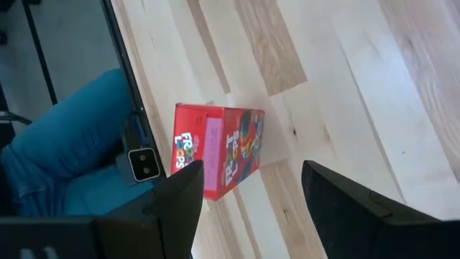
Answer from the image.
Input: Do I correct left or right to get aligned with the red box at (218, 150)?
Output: Left
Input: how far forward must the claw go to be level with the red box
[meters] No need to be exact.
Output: About 0.06 m
